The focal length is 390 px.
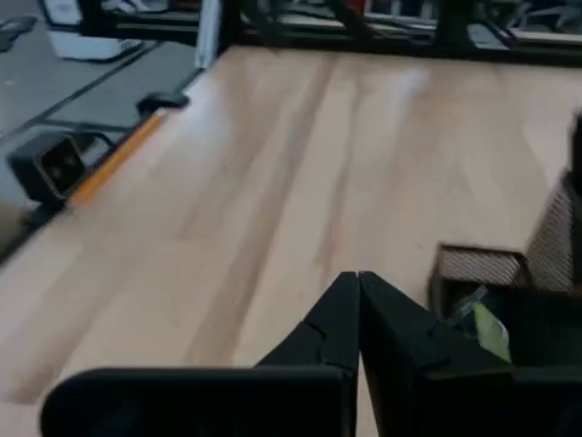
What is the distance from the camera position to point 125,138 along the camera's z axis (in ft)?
1.40

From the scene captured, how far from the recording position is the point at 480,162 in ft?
1.25

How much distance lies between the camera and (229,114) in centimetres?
47.1

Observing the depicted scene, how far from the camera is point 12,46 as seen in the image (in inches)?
122.57

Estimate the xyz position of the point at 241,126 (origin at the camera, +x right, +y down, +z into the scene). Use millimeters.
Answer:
(-54, -103, 446)

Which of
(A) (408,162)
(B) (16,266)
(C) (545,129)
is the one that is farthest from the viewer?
(C) (545,129)

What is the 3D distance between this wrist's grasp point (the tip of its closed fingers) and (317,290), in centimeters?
16.2

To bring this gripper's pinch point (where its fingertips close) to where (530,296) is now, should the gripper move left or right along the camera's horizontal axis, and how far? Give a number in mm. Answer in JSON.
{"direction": "right", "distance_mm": 125}

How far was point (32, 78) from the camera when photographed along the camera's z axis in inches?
105.28

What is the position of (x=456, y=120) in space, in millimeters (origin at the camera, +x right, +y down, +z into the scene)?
(193, -114, 446)

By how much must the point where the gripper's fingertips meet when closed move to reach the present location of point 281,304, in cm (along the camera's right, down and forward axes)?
(-2.3, 3.7, 15.2)

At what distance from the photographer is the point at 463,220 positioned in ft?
1.04

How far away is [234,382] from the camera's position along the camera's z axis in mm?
35

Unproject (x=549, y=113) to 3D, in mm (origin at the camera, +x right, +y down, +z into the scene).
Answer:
(316, -128, 456)

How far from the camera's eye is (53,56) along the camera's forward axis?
296.3cm

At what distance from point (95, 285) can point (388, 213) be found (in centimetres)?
22.7

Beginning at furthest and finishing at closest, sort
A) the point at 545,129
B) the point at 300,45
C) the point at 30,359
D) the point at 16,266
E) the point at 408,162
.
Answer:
the point at 300,45, the point at 545,129, the point at 408,162, the point at 16,266, the point at 30,359

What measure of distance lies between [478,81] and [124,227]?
1.605 ft

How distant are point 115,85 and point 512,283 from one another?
278.1cm

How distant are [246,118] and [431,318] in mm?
419

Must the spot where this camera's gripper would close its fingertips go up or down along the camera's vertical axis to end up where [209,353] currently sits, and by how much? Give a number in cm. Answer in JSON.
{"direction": "down", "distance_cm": 6.1}

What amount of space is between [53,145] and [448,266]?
1.045ft

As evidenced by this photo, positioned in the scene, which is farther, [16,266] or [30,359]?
[16,266]

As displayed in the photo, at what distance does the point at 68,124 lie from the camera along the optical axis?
2178 millimetres

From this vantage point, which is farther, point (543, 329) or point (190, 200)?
point (190, 200)

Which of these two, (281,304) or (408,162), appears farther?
(408,162)

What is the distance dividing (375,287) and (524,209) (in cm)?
29.6
